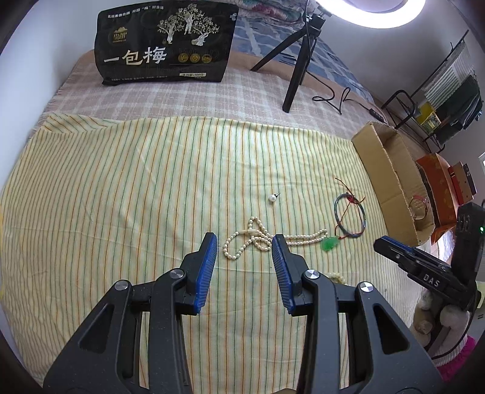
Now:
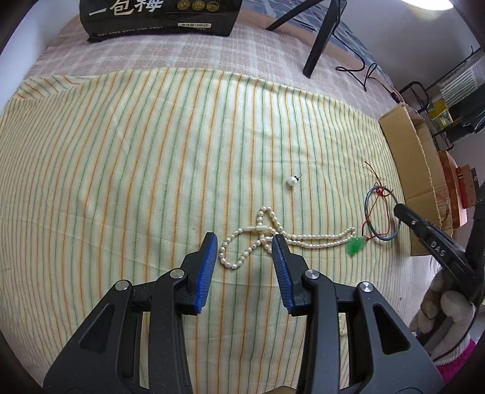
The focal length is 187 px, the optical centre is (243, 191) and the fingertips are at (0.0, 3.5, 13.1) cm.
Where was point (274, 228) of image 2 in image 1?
[260, 231]
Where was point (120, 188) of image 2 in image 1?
[152, 207]
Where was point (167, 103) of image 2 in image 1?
[180, 146]
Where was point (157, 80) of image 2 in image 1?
[170, 127]
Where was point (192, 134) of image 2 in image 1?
[200, 168]
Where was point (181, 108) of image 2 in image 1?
[190, 150]
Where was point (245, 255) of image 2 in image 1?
[241, 250]
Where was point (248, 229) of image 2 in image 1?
[242, 232]
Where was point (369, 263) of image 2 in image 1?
[344, 257]
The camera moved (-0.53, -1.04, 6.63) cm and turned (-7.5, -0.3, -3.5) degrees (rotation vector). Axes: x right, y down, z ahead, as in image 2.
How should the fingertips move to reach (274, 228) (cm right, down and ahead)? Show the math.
In image 1: (260, 231)
Lens distortion: small
Without the rotation = (260, 231) rotated by (7.5, 0.3, 3.5) degrees = (259, 207)
Parallax in y = 207 - 228 = -21 px
Pixels from centre = 207 - 191 = 16 px
Depth = (focal length × move down - pixels from centre × move ahead) / parallax = (187 × (-1.04) - 16 × 6.63) / (-21) = (-194.48 - 106.08) / (-21) = -300.56 / (-21) = 14.3 cm
Right of the camera = (x - centre x) × depth / focal length = (274 - 243) × 14.3 / 187 = 2.4 cm
Down from the camera = (y - centre y) × depth / focal length = (228 - 191) × 14.3 / 187 = 2.8 cm
Offset = (right, down, depth) - fingertips = (2.4, 2.8, 14.3) - (0.0, 3.5, 13.1) = (2.4, -0.7, 1.2) cm
Would the fingertips close on that exact spot? maybe
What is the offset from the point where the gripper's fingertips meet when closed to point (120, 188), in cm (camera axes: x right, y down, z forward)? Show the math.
In image 1: (152, 207)
Lens distortion: too large to triangulate
Depth by eye ≈ 11.5 cm
Right of the camera ≈ -8.9 cm
Down from the camera ≈ -0.2 cm
Offset = (right, down, depth) - fingertips = (-8.9, -0.2, 11.5) - (0.0, 3.5, 13.1) = (-8.9, -3.7, -1.6) cm
Would the fingertips close on that exact spot? no
